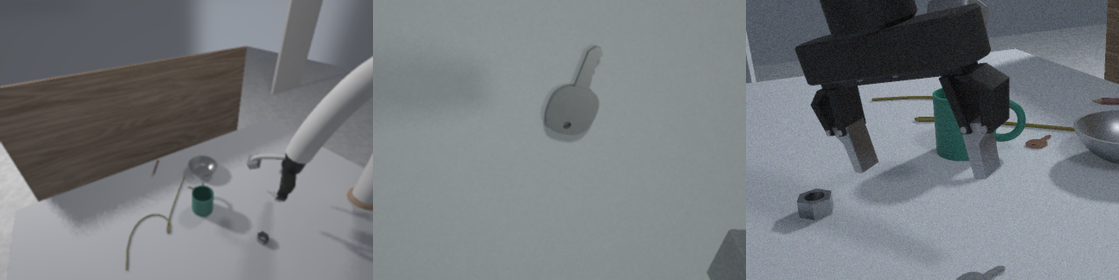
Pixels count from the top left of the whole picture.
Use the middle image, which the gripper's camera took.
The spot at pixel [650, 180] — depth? About 239 mm
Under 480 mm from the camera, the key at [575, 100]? Yes
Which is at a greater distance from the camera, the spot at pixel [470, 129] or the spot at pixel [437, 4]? The spot at pixel [470, 129]
